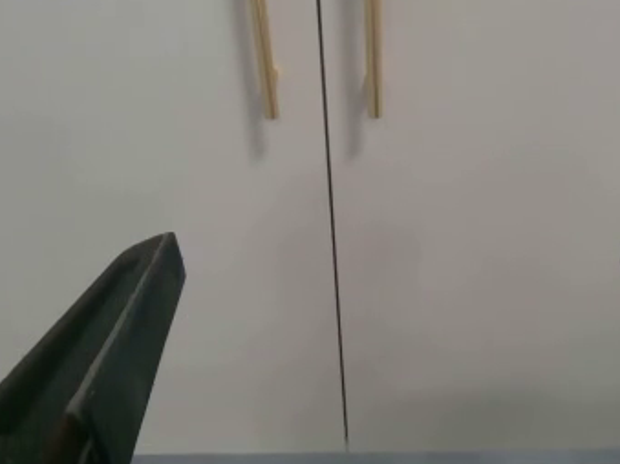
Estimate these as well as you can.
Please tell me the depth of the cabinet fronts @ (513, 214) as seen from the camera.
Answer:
Approximately 52.7 centimetres.
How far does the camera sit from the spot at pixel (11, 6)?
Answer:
I'd estimate 45.3 centimetres.
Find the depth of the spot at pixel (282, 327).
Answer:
61.0 centimetres or so.
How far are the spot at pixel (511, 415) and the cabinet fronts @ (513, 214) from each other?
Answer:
They're about 28.0 centimetres apart.
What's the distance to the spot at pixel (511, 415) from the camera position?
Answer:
The depth is 67.4 centimetres.
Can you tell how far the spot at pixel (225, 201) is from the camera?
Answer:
It's roughly 53.2 centimetres from the lens.
